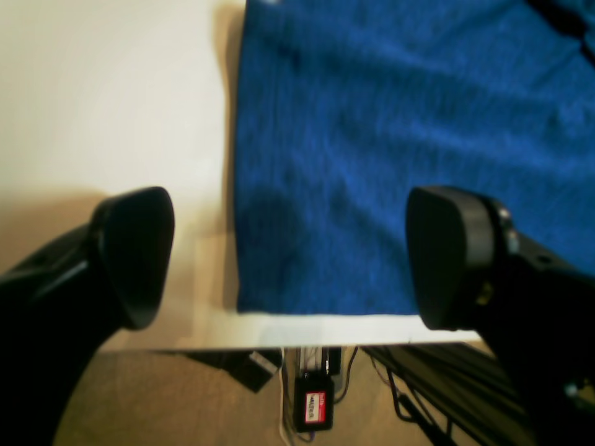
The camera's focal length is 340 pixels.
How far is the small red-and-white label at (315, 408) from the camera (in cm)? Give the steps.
Physical size ≈ 7.4 cm
Endpoints: (315, 392), (315, 422)
Size in pixels = 422 - 392 = 30 px
Depth = focal length * physical size / size in pixels = 340 * 7.4 / 30 = 83.9 cm
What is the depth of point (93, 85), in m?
0.135
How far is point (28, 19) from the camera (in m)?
0.130
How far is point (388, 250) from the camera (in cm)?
16.3
